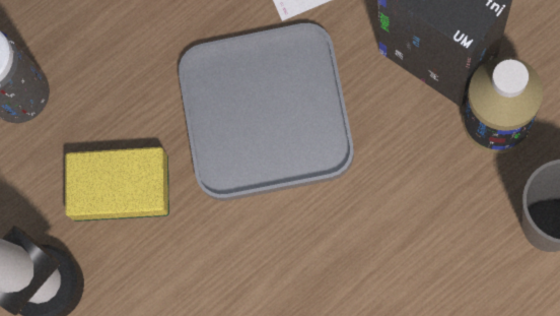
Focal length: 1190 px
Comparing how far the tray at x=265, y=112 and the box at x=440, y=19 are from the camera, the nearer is the box.
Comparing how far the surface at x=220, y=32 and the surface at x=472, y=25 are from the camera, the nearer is the surface at x=472, y=25.
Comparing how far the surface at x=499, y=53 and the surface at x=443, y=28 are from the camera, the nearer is the surface at x=443, y=28.
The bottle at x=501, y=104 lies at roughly 1.042 m from the camera.
